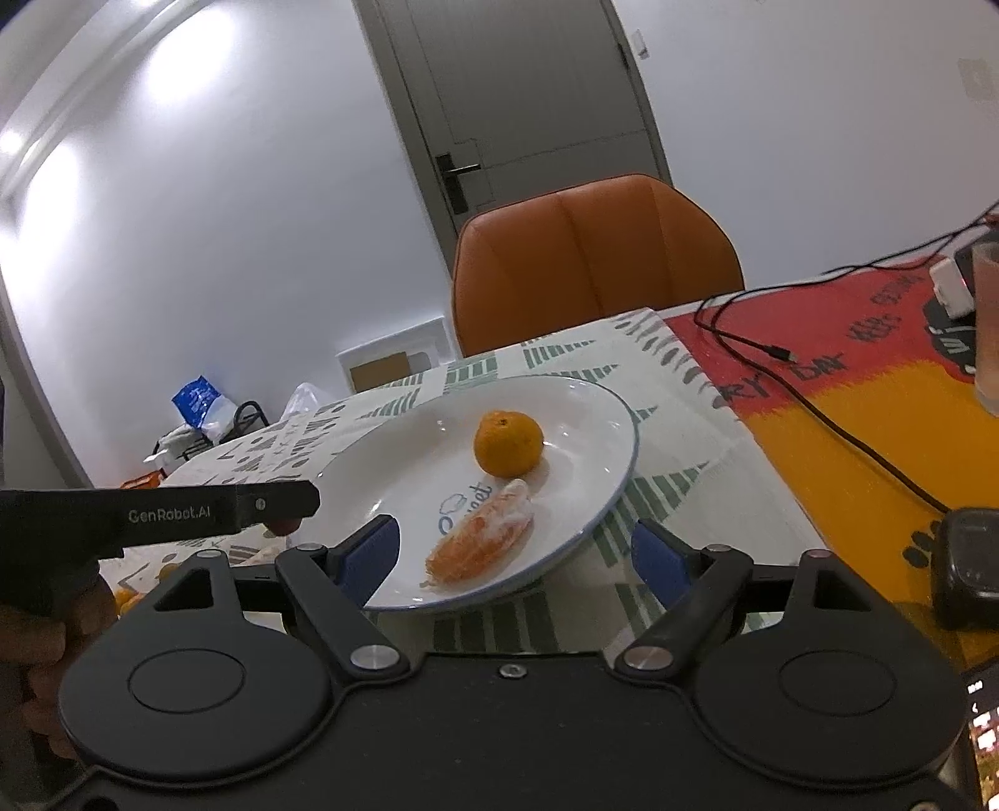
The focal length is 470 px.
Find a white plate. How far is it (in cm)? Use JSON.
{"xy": [414, 468], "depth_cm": 32.1}
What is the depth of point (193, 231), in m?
1.516
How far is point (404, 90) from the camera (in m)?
1.358
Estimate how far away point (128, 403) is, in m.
1.825
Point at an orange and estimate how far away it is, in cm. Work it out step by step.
Position in the image: (507, 446)
Edge pixels: (474, 443), (542, 446)
Apparent span = √((542 − 474)² + (446 − 443)²) = 68 px
Real span ≈ 4.2 cm
Depth = focal length × real span / apparent span = 470 × 4.2 / 68 = 29.0 cm
